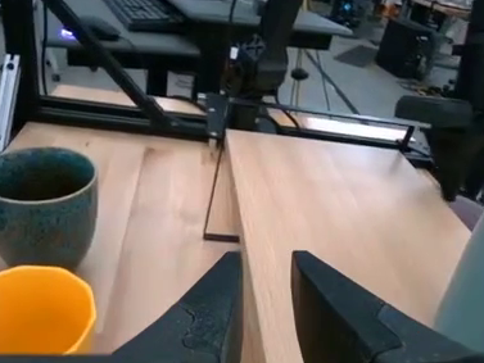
- forward gap from the gripper tips along the gripper's pointing direction to the blue mug at (34, 185) (inches): 11.5
- the blue mug at (34, 185) side relative to gripper (left/right): left
